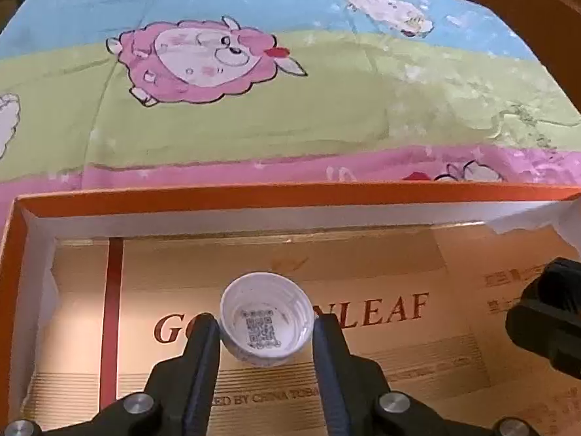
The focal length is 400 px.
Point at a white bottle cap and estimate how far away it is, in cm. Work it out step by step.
Pixel: (266, 307)
Opposite edges: (257, 272), (276, 365)
Apparent size = √((276 − 257)² + (365 − 272)²) = 95 px
Real size ≈ 3.1 cm
Distance = focal length × real size / apparent size = 400 × 3.1 / 95 = 13.1 cm
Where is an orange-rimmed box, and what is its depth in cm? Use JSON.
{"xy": [272, 195], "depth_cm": 15.6}
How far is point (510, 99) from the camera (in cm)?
28.2
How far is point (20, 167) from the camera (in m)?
0.18
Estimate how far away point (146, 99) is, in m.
0.22
